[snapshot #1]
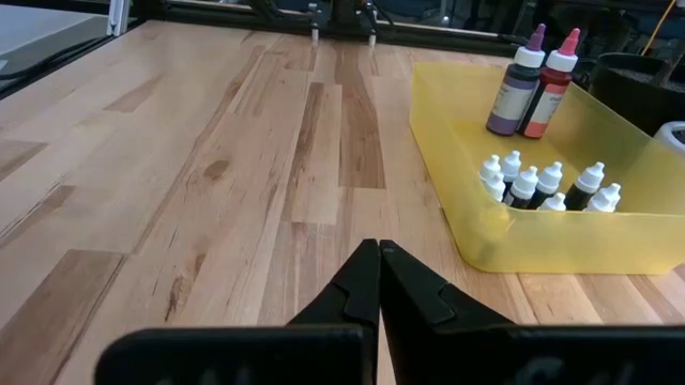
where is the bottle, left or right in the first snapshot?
Right
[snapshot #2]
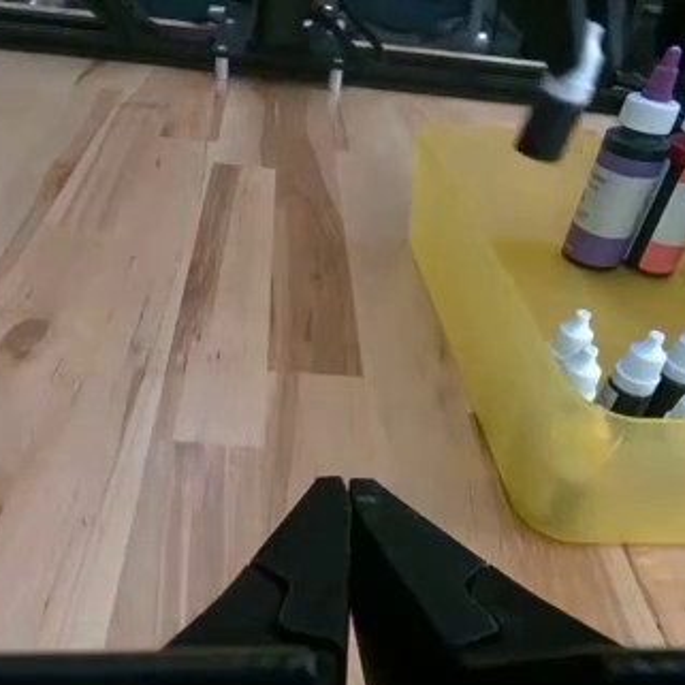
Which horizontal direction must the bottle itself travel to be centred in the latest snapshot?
Left
